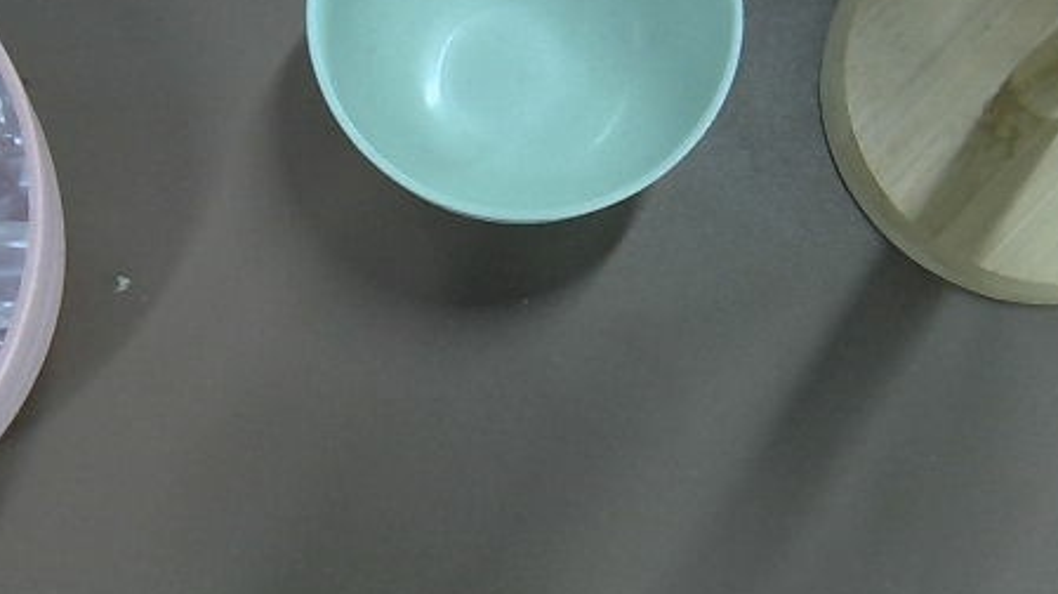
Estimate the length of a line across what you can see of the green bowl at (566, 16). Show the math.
Real size ~ 13.4 cm
Edge pixels: (307, 16), (741, 16)
Apparent size = 741 - 307 = 434 px
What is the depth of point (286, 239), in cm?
38.4
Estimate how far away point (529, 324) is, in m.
0.378
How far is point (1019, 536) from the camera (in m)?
0.365
